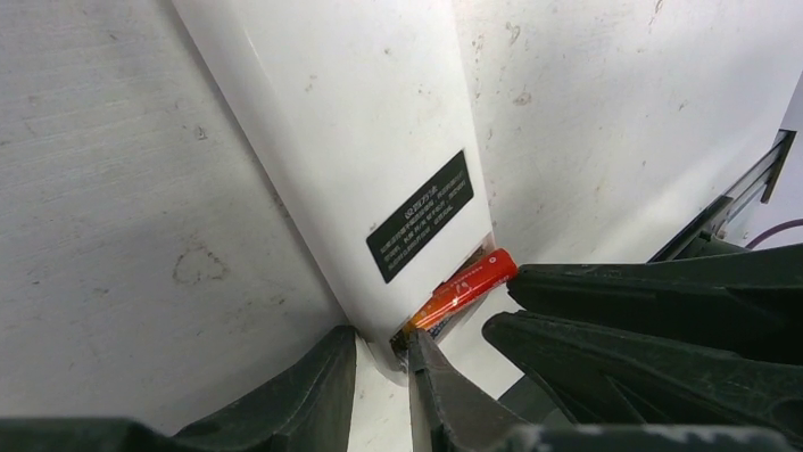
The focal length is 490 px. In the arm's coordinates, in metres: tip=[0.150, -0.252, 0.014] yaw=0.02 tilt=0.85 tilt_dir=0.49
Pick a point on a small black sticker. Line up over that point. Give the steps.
Small black sticker: pixel (428, 211)
Going straight down, the gripper lands at: (379, 335)
Error right in the image ≈ 0.009 m
Error up in the image ≈ 0.040 m
Image right, in the arm's axes = (cos(yaw), sin(yaw)) = (cos(0.02), sin(0.02)) = (1.000, 0.020)
Image up, in the arm's axes = (-sin(yaw), cos(yaw)) = (-0.020, 1.000)
Move = error right × image right + error up × image up = 0.009 × (1.000, 0.020) + 0.040 × (-0.020, 1.000) = (0.008, 0.040) m
Target = tip + move = (0.150, -0.252) + (0.008, 0.040) = (0.158, -0.212) m
Length of the move = √(0.008² + 0.040²) = 0.041 m
Already lined up (within 0.02 m)? 0.041 ≥ 0.02, so no
